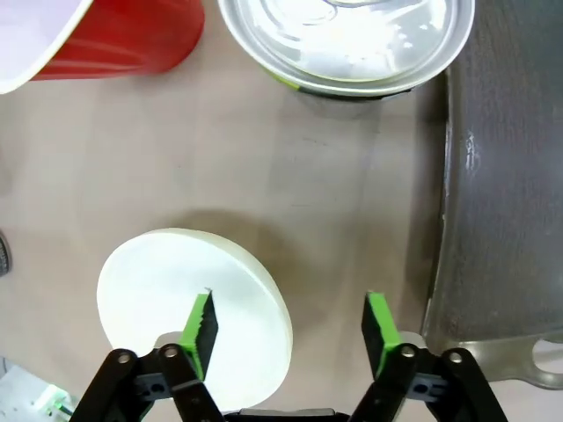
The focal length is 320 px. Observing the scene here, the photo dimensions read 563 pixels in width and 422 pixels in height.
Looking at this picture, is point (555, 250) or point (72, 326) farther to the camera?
point (72, 326)

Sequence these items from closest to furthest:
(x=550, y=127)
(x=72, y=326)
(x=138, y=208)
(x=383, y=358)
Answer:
1. (x=383, y=358)
2. (x=550, y=127)
3. (x=138, y=208)
4. (x=72, y=326)

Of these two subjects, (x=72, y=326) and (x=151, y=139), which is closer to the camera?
(x=151, y=139)

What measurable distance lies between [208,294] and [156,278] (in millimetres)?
34

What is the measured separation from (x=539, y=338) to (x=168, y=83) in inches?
12.17

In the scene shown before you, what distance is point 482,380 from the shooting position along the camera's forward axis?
0.244 ft

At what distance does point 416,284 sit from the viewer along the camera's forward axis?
17.6cm

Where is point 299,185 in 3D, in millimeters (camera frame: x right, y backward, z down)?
(7, -174, -18)

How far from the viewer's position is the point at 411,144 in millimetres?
158

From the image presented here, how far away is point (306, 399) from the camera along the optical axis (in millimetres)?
212

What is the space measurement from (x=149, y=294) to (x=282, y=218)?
0.277 feet

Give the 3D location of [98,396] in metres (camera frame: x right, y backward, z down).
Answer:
(-0.053, -0.069, 0.051)

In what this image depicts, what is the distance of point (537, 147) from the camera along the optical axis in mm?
142

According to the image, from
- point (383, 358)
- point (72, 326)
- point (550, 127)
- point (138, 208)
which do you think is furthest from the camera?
point (72, 326)

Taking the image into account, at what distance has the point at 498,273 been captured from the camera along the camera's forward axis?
16.4cm

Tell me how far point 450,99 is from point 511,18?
7.7 cm

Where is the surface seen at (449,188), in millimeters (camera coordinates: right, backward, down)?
(87, -155, -16)

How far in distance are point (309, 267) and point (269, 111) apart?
9.1 cm

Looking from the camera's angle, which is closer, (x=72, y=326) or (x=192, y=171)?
(x=192, y=171)

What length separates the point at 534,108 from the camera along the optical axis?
0.137 metres

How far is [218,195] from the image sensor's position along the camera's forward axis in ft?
0.598

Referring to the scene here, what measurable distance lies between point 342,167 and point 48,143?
0.218 meters

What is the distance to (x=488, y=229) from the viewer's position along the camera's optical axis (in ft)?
0.521
